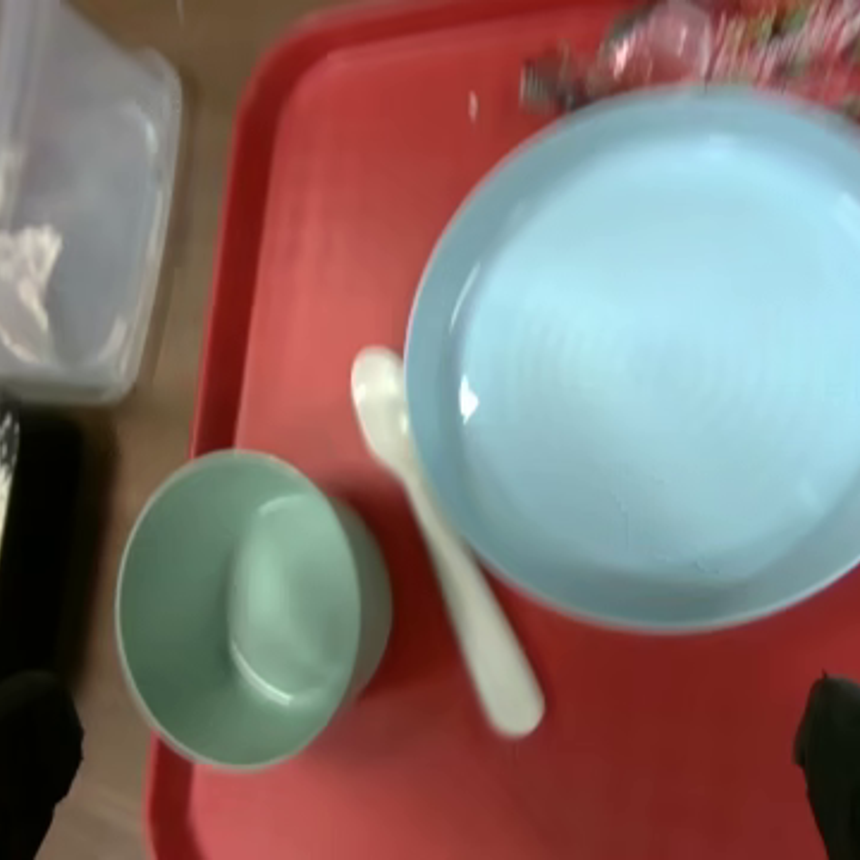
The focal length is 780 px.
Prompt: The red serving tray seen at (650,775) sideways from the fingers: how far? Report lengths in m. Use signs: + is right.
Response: 0.074

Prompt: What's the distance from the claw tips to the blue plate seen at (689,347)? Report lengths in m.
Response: 0.211

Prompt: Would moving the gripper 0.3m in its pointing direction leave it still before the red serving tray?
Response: no

